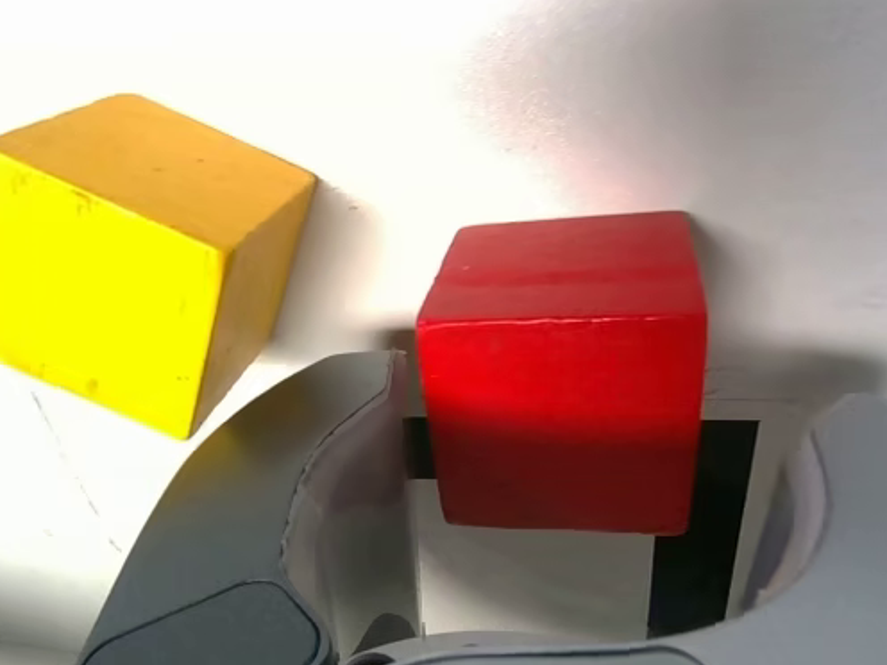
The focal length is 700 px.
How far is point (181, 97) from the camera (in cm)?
13.1
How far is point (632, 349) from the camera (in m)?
0.10
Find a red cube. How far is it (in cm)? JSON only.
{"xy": [562, 369], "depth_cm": 9.9}
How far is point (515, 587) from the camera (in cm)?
18.6
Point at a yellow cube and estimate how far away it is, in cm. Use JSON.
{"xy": [133, 251], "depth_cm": 10.6}
